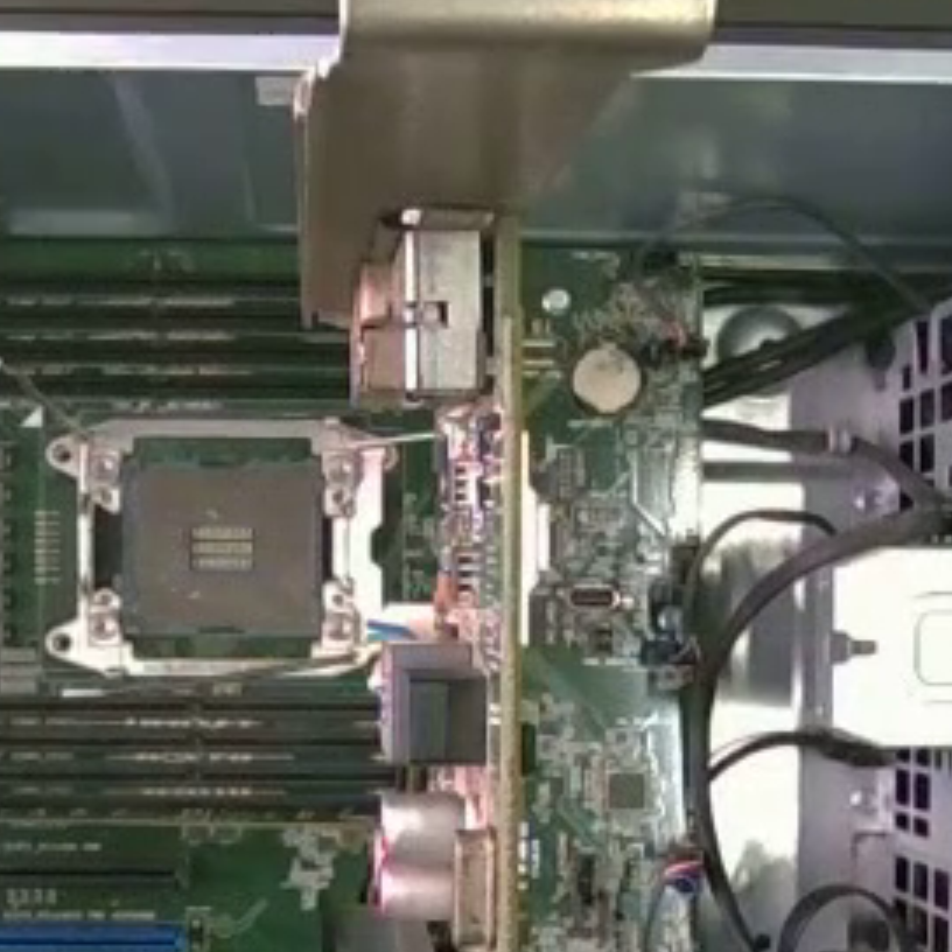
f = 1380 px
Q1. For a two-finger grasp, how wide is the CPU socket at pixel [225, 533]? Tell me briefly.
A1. Looks like 3.4 inches.

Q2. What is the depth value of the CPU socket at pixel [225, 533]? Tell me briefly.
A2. 16.1 inches.

